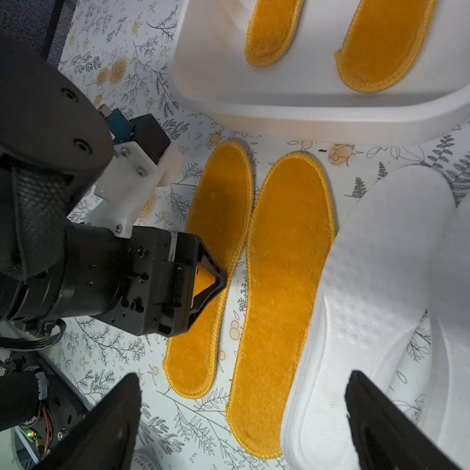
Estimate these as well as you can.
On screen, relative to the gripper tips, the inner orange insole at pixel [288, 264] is higher.
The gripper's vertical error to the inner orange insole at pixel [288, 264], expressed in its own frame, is 1.3 inches down.
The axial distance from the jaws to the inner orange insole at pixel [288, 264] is 5.1 inches.
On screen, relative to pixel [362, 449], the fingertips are higher.
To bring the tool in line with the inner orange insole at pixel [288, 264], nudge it right.
